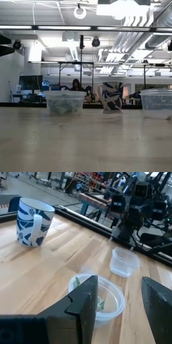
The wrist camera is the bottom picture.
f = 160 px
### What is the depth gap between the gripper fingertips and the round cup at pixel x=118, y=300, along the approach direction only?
155 mm

